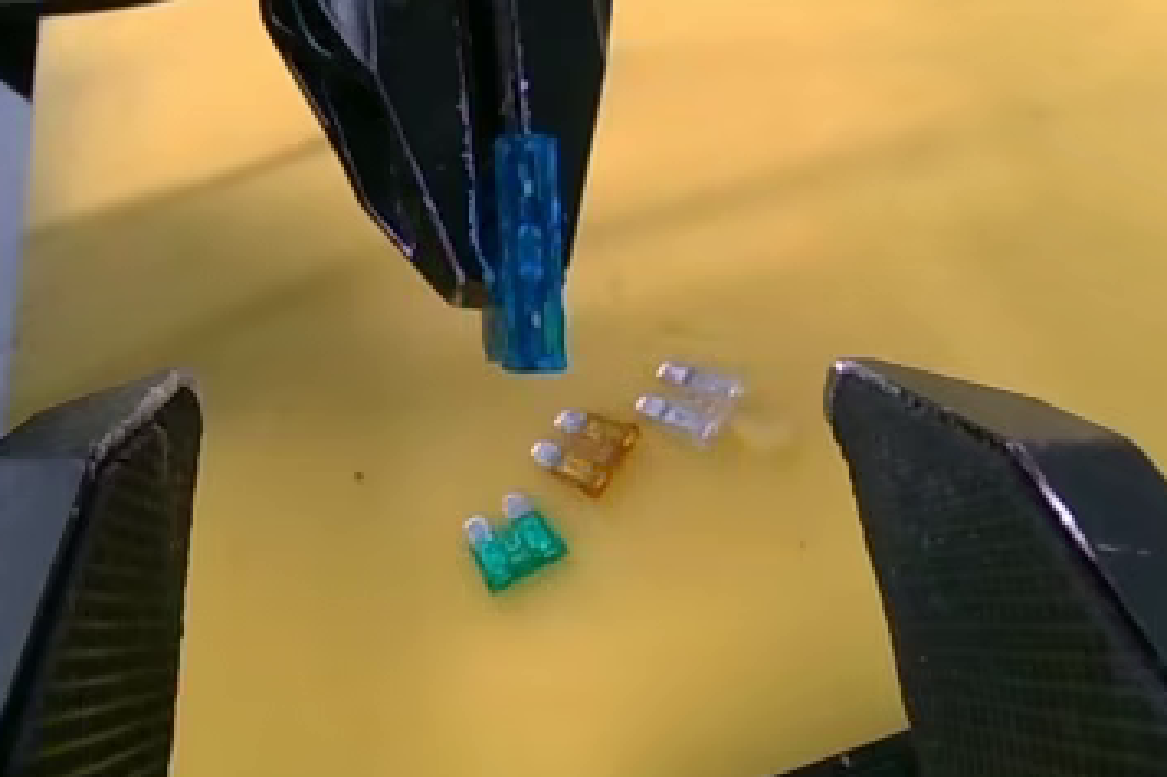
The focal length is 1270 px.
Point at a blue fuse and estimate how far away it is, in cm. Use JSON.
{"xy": [522, 319], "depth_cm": 9.9}
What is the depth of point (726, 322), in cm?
28.3
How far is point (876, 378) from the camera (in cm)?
10.0
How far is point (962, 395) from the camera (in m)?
0.088
